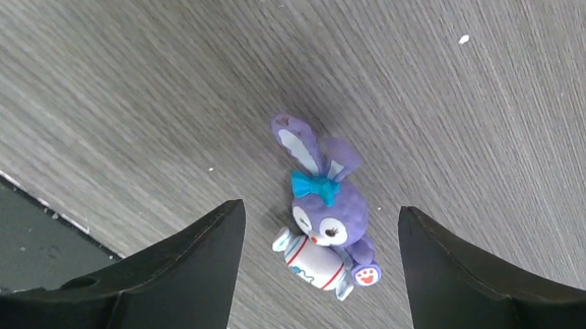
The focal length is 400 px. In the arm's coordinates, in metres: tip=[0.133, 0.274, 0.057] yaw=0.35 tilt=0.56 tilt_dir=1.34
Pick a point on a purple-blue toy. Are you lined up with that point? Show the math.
Purple-blue toy: pixel (330, 208)
Where the gripper would land: (301, 185)
Error right in the picture ≈ 0.011 m
Error up in the picture ≈ -0.008 m
Picture right, in the arm's axes = (cos(yaw), sin(yaw)) = (cos(0.35), sin(0.35)) = (0.939, 0.343)
Picture up, in the arm's axes = (-sin(yaw), cos(yaw)) = (-0.343, 0.939)
Move = error right × picture right + error up × picture up = 0.011 × (0.939, 0.343) + (-0.008) × (-0.343, 0.939) = (0.013, -0.004) m
Goal = tip + move = (0.133, 0.274) + (0.013, -0.004) = (0.146, 0.270) m
Distance to move = √(0.013² + (-0.004)²) = 0.014 m
Lined up (within 0.02 m)? 0.014 < 0.02, so yes
